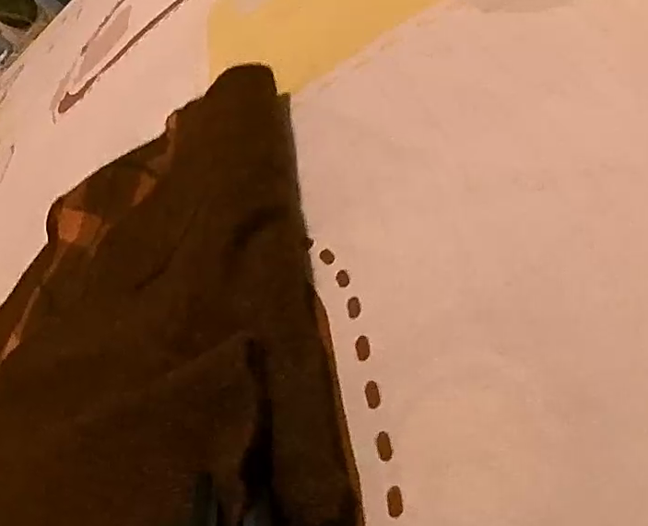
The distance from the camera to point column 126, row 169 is 0.253 metres.
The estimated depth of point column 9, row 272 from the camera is 0.356 metres.
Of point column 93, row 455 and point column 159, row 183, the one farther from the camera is point column 159, row 183.
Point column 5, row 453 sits 0.193 metres from the camera.
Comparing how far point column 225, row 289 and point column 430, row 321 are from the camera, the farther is point column 225, row 289.
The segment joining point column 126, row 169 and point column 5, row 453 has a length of 0.140 metres.
